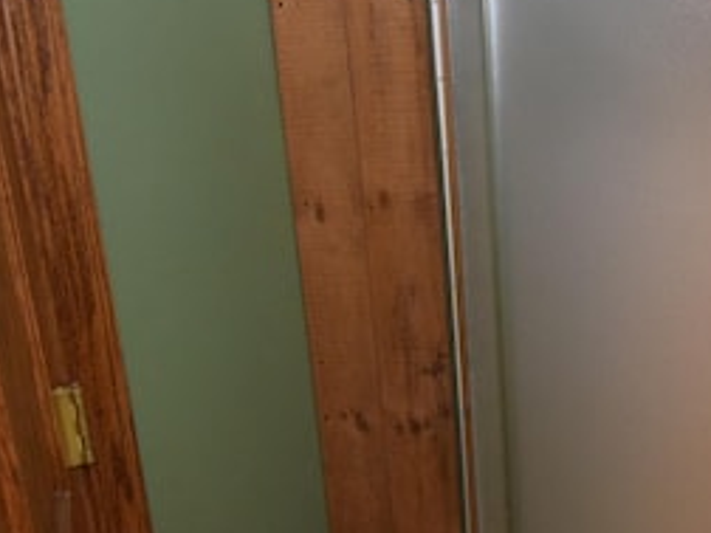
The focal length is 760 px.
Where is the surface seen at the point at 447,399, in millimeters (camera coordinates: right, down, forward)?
(181, 249, 1418)

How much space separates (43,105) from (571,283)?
0.68 metres

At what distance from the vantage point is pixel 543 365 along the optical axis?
1152mm

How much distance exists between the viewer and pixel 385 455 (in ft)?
4.84

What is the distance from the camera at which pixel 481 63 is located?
1.21 meters

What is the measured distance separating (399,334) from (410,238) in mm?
180

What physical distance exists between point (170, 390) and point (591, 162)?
0.67 meters

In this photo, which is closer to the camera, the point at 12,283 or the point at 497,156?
the point at 12,283

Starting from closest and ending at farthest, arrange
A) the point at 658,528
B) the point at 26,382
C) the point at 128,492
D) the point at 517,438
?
the point at 26,382
the point at 658,528
the point at 128,492
the point at 517,438

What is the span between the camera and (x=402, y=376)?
1.42 meters

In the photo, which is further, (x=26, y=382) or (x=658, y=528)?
(x=658, y=528)

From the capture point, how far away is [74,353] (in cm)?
103

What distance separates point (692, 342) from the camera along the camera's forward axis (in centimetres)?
79

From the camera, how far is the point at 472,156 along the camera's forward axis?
4.14 ft

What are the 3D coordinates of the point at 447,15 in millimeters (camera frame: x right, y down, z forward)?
(159, -405, 1247)

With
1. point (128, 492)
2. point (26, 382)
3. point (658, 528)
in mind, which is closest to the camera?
point (26, 382)

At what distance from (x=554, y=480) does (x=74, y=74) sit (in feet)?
2.82

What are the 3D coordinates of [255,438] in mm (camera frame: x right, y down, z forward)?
(-150, 288, 1336)

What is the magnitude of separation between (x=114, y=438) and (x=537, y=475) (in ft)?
2.05

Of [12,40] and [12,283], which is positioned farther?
[12,40]

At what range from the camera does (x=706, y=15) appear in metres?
0.71

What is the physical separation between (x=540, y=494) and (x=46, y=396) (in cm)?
74

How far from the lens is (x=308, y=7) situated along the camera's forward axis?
1.33 m
